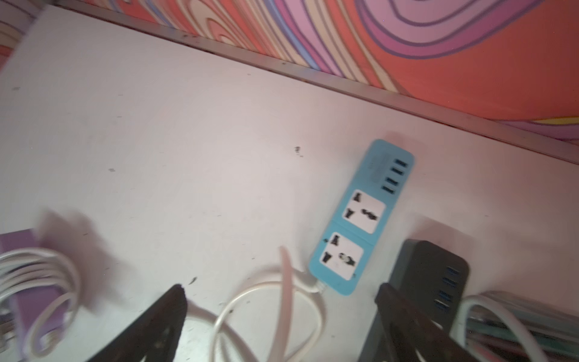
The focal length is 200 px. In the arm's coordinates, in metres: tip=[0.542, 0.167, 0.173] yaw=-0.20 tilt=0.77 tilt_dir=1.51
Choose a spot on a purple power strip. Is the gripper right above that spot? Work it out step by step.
Purple power strip: pixel (39, 299)
Going straight down, the gripper lands at: (297, 267)
Gap right in the picture ≈ -0.280 m
Gap up in the picture ≈ -0.033 m
Picture right, in the arm's axes = (cos(yaw), sin(yaw)) = (cos(-0.20), sin(-0.20)) = (0.980, -0.199)
Picture up, in the arm's axes = (-sin(yaw), cos(yaw)) = (0.199, 0.980)
Move = gap right × picture right + gap up × picture up = -0.280 × (0.980, -0.199) + (-0.033) × (0.199, 0.980) = (-0.281, 0.023) m
Goal = tip + move = (0.542, 0.167) + (-0.281, 0.023) = (0.261, 0.190) m
Distance to move = √((-0.281)² + 0.023²) = 0.282 m
Lined up (within 0.02 m)? 0.282 ≥ 0.02, so no
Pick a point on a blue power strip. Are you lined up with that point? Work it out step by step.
Blue power strip: pixel (350, 236)
Going straight down, the gripper lands at: (297, 267)
Gap right in the picture ≈ 0.059 m
Gap up in the picture ≈ 0.032 m
Picture right, in the arm's axes = (cos(yaw), sin(yaw)) = (cos(-0.20), sin(-0.20)) = (0.980, -0.199)
Picture up, in the arm's axes = (-sin(yaw), cos(yaw)) = (0.199, 0.980)
Move = gap right × picture right + gap up × picture up = 0.059 × (0.980, -0.199) + 0.032 × (0.199, 0.980) = (0.064, 0.020) m
Goal = tip + move = (0.542, 0.167) + (0.064, 0.020) = (0.606, 0.187) m
Distance to move = √(0.064² + 0.020²) = 0.067 m
Lined up (within 0.02 m)? 0.067 ≥ 0.02, so no
